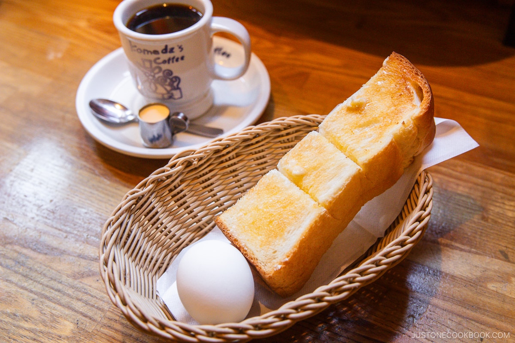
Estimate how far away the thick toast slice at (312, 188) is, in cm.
44.7
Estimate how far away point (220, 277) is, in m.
0.415
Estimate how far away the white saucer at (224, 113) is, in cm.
57.4
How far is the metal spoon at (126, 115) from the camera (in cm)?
55.0
